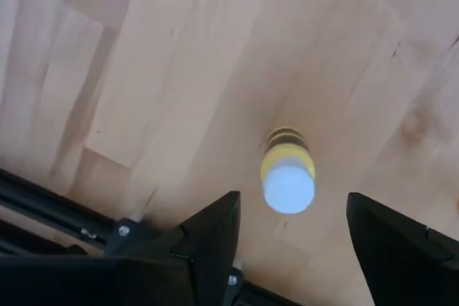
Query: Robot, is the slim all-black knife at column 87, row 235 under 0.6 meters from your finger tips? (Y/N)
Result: no slim all-black knife in this image
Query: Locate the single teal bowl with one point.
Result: not visible
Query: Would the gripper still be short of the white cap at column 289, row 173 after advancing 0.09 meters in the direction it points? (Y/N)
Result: N
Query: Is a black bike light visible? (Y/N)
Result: N
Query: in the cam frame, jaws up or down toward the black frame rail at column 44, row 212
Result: down
